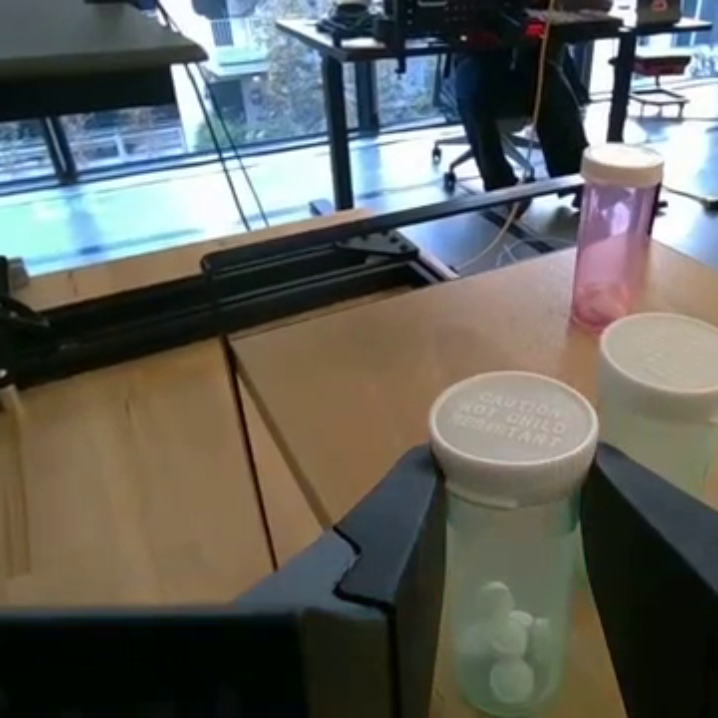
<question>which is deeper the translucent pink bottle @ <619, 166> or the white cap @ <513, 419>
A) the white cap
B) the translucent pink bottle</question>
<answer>B</answer>
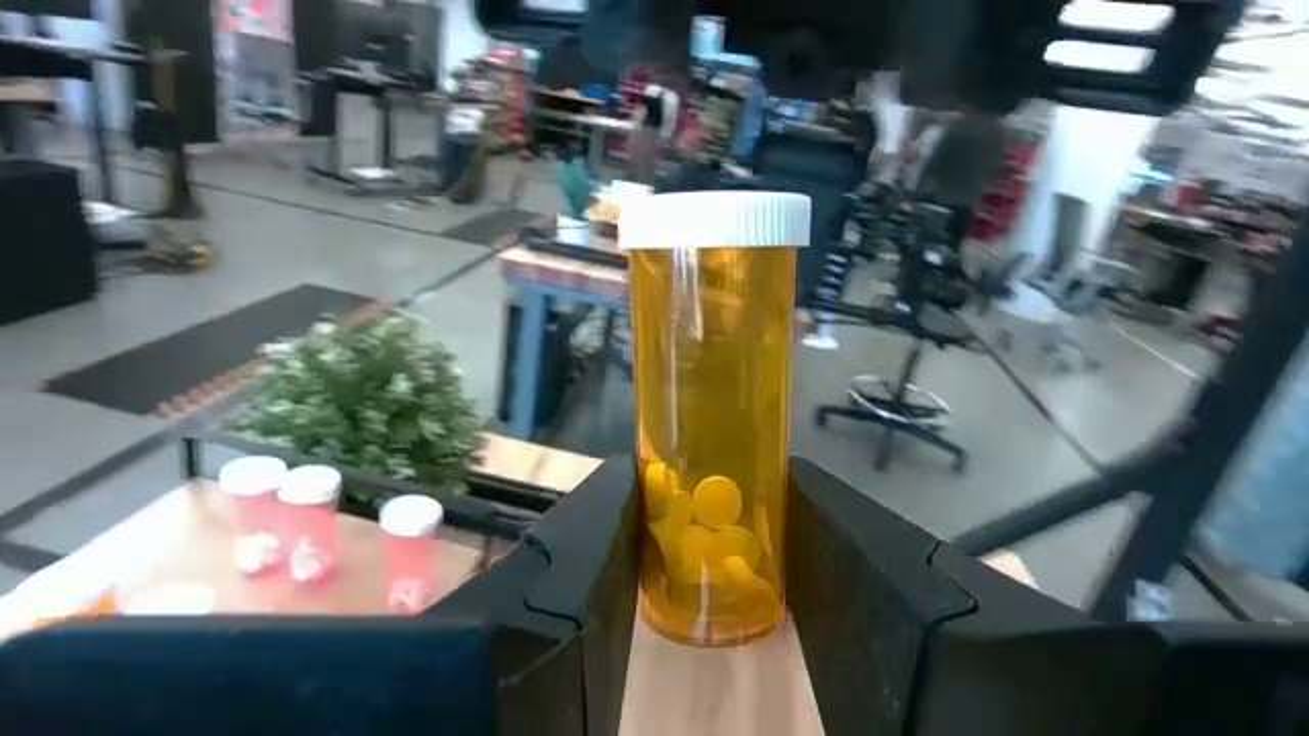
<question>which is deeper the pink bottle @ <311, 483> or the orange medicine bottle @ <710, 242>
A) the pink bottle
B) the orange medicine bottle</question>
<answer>A</answer>
